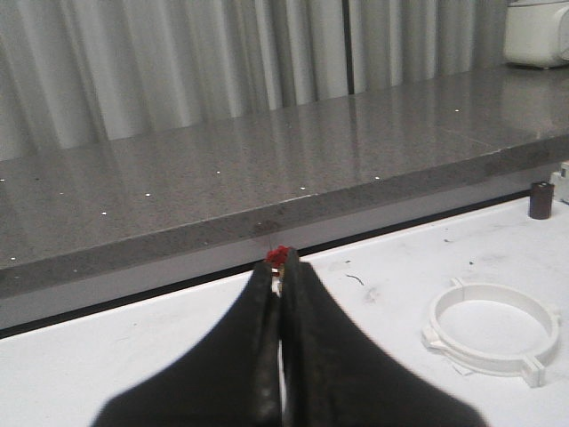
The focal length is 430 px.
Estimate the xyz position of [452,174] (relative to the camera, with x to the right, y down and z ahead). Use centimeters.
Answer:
(25.3, -2.9, 66.1)

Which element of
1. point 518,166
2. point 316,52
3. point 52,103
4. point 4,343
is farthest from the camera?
point 316,52

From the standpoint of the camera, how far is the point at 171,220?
23.91 inches

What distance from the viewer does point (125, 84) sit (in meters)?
1.100

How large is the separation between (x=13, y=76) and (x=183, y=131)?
0.411 m

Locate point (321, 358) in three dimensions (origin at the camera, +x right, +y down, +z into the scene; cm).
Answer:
(0.6, 2.7, 7.2)

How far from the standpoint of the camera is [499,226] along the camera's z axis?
0.649m

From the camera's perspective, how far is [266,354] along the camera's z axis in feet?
0.258

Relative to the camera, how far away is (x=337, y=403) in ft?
0.191

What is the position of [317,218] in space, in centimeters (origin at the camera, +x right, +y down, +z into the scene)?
(4.7, 3.6, 63.4)

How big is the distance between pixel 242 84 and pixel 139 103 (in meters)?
0.274

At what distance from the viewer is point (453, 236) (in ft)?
2.112

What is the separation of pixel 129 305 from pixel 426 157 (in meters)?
0.491

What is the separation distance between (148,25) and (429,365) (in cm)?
99.4

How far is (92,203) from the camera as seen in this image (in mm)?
717

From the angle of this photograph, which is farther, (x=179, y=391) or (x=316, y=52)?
(x=316, y=52)

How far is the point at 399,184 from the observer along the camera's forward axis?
0.643 m

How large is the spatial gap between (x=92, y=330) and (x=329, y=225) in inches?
13.66

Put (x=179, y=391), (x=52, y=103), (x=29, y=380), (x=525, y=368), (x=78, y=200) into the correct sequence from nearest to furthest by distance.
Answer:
(x=179, y=391) < (x=525, y=368) < (x=29, y=380) < (x=78, y=200) < (x=52, y=103)

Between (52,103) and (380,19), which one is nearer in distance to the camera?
(52,103)

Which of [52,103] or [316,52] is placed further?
[316,52]

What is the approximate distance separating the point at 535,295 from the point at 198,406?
1.782ft

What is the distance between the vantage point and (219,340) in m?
0.078
